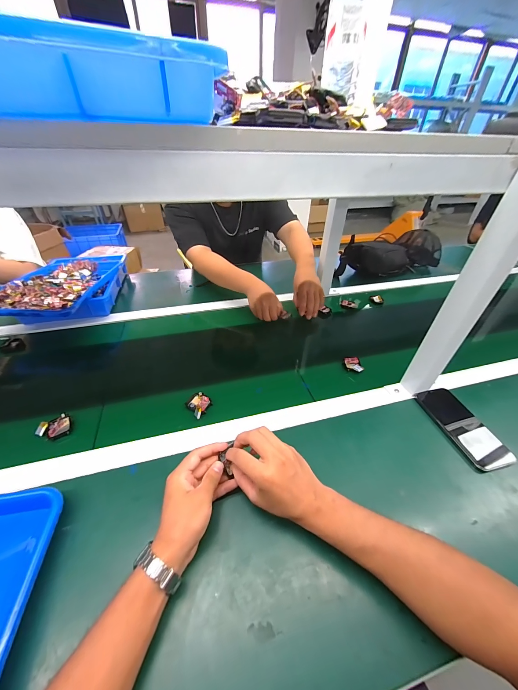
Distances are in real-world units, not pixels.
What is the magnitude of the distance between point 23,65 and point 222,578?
492mm

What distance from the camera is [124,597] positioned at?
25.2cm

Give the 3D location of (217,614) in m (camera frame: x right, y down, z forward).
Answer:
(-0.046, 0.302, 0.283)

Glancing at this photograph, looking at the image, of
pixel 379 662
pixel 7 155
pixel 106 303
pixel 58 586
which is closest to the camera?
pixel 7 155

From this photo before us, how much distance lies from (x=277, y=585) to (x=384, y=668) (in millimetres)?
121

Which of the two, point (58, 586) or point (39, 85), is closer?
point (39, 85)

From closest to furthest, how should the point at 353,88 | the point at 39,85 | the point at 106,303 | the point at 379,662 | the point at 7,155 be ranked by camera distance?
the point at 39,85, the point at 7,155, the point at 379,662, the point at 353,88, the point at 106,303

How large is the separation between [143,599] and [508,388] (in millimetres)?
724

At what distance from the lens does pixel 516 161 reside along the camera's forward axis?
0.301 metres

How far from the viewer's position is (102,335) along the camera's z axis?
2.896ft

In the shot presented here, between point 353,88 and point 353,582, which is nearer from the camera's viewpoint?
point 353,582

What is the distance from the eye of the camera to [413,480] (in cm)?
40.2

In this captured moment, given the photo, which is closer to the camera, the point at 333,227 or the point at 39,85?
the point at 39,85

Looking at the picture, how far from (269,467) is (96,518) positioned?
253mm

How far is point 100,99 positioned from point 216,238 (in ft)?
2.401

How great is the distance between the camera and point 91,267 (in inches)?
31.09

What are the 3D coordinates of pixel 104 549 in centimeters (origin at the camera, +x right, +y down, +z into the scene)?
(-19.6, 26.0, 32.2)

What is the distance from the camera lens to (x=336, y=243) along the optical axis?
2.387ft

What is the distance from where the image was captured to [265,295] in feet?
2.208

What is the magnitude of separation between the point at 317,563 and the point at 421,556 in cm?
12.1

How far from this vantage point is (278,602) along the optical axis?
290mm

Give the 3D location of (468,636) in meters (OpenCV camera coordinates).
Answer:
(0.196, 0.272, 0.236)

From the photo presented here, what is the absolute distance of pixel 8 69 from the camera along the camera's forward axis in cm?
15.9
